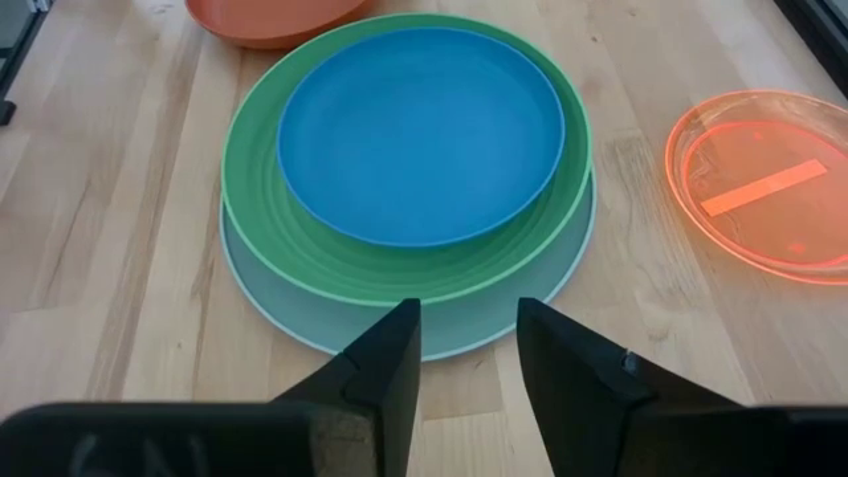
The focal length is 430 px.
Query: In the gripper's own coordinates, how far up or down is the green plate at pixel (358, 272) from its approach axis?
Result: 5.8 centimetres down
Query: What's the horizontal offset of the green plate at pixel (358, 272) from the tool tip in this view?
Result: 5.4 centimetres left
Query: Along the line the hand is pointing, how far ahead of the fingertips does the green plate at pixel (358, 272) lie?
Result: about 15.3 centimetres
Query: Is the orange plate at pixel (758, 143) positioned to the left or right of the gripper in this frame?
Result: right
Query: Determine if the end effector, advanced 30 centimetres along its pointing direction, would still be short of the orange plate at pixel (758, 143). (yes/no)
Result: no
